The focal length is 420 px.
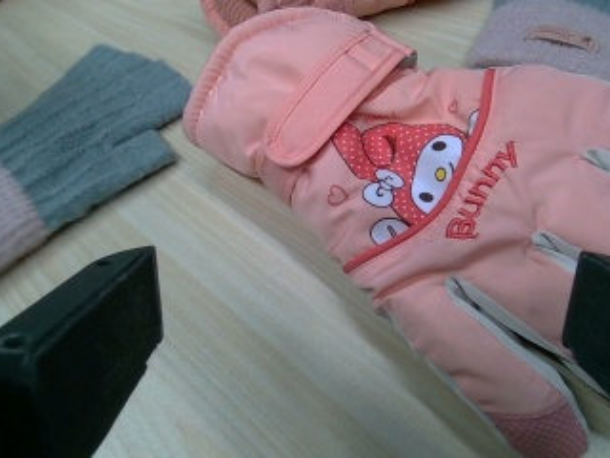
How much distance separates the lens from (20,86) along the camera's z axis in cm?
26.0

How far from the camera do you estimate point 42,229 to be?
0.190 metres

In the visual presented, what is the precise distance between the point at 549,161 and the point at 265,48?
109 millimetres

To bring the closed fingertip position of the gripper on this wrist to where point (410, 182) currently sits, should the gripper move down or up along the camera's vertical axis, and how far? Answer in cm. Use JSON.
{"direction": "up", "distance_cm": 2.2}

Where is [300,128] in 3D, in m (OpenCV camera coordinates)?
(-0.002, -0.035, 0.147)

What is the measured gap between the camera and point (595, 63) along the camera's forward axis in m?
0.172

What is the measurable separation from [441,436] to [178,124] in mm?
187

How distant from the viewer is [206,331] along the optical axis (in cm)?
15.7

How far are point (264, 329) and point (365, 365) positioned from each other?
39mm

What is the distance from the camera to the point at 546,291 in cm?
11.4

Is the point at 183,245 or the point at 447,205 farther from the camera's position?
the point at 183,245

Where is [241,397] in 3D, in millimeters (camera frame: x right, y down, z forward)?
(-22, 58, 142)

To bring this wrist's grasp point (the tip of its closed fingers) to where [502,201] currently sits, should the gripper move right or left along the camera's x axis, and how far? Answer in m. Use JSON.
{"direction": "right", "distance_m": 0.046}

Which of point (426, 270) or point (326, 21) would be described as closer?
point (426, 270)

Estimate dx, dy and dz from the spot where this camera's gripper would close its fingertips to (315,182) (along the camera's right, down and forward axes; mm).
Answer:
(-9, -23, 33)

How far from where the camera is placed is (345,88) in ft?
0.482

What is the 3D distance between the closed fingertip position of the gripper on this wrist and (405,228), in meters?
0.030

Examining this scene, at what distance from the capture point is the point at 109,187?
19.7cm

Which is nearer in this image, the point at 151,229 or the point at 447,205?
the point at 447,205

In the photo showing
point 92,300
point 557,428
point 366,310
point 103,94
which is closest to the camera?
point 92,300

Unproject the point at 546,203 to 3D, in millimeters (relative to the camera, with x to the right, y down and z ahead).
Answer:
(70, -7, 117)

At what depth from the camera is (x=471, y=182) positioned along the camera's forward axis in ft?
0.413

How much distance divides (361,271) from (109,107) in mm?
180

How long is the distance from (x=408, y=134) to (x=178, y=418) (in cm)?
12.6

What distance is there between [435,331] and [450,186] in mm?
45

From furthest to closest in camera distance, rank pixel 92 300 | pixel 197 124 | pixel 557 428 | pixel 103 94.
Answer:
1. pixel 103 94
2. pixel 197 124
3. pixel 557 428
4. pixel 92 300

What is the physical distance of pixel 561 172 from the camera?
118 mm
